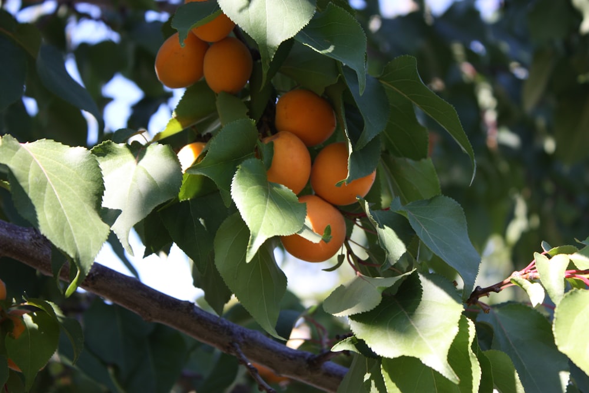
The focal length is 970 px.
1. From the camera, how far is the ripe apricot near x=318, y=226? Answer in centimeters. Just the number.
62.5
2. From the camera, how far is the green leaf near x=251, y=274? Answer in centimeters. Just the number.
61.3
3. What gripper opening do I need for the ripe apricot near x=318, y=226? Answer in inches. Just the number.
1.6
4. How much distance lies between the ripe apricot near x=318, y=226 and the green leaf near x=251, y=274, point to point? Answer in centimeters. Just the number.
5.3
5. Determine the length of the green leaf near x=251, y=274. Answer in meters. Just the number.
0.080
